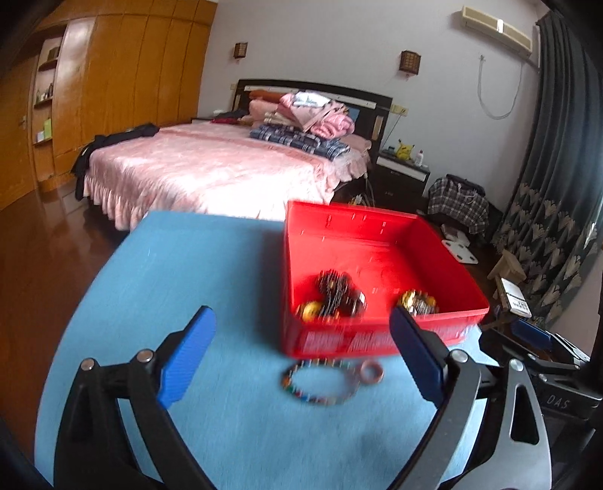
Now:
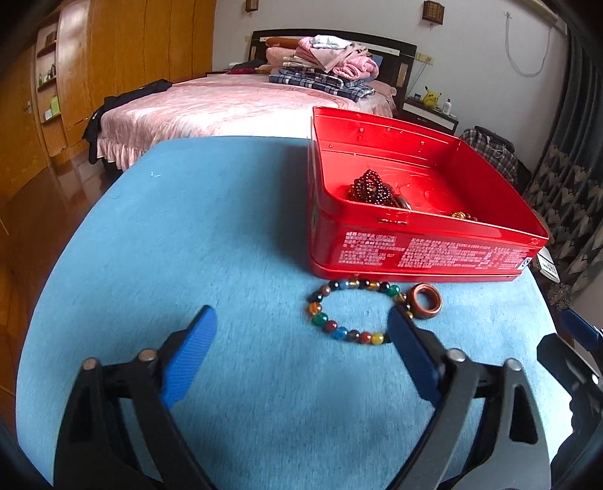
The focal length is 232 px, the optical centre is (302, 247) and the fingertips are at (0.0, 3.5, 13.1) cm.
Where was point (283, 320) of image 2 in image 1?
[263, 390]
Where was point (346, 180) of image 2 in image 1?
[313, 270]
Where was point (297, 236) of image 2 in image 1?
[272, 322]
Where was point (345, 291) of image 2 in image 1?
[309, 368]
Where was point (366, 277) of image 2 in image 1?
[325, 357]
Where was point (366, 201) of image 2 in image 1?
[326, 297]
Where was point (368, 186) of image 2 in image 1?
[329, 283]
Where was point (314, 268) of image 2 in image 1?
[285, 352]
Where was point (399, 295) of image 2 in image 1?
[349, 369]
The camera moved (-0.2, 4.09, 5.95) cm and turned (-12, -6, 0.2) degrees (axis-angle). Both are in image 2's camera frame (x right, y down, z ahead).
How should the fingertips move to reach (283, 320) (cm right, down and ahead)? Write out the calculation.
Match in image 1: (263, 390)
Lens distortion: too large to triangulate
Depth by eye ~ 13.9 cm
Right of the camera ~ -1.2 cm
Down from the camera ~ 4.6 cm
From the fingertips = (right, down, depth) - fingertips = (-1.2, 4.6, 13.9) - (0.0, 3.5, 13.1) = (-1.2, 1.1, 0.8) cm
Would the fingertips close on that exact spot? maybe
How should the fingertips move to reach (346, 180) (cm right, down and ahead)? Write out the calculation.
Match in image 1: (313, 270)
Lens distortion: small
Without the rotation = (313, 270) rotated by (12, 6, -0.2) degrees = (338, 221)
Disparity in y = 221 - 180 = 41 px
Pixels from centre = 221 - 247 = -26 px
Depth = (focal length * move down - pixels from centre * move ahead) / disparity = (232 * 4.09 - (-26) * 5.95) / 41 = (948.88 - (-154.7)) / 41 = 1103.58 / 41 = 26.9 cm
Right of the camera ~ 5.3 cm
Down from the camera ~ -8.0 cm
From the fingertips = (right, down, depth) - fingertips = (5.3, -8.0, 26.9) - (0.0, 3.5, 13.1) = (5.3, -11.5, 13.8) cm
Would the fingertips close on that exact spot? no
